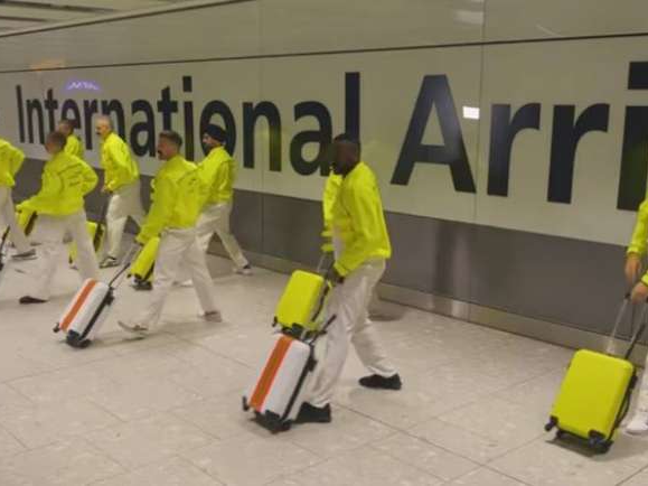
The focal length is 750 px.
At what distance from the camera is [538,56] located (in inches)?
246

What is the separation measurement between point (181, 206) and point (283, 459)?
9.15 ft

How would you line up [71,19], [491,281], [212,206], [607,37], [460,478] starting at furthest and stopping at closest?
[71,19] → [212,206] → [491,281] → [607,37] → [460,478]

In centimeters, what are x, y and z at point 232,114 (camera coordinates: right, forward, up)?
(-117, 960, 164)

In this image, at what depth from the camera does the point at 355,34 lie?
307 inches

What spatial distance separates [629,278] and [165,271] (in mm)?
3731

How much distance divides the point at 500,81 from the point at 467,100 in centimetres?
39

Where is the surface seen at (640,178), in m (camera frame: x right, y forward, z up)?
(2.42, 5.70, 0.49)

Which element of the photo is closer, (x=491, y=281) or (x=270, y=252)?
(x=491, y=281)

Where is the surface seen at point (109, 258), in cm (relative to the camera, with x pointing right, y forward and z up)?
(-277, 970, -19)

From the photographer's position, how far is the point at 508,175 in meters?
6.61

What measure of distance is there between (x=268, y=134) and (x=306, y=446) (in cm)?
535

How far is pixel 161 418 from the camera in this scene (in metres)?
4.85

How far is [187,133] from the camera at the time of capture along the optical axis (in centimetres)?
1036

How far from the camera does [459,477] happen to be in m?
4.10

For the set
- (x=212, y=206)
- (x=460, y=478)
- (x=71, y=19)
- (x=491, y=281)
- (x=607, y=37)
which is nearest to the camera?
(x=460, y=478)

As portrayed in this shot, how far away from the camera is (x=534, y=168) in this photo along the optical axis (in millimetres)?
6412

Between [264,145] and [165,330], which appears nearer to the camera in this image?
[165,330]

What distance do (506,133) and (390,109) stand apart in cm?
141

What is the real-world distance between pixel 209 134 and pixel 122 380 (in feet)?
12.4

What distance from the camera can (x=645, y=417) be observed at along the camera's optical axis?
15.5ft

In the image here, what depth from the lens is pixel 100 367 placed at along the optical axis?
5783 mm
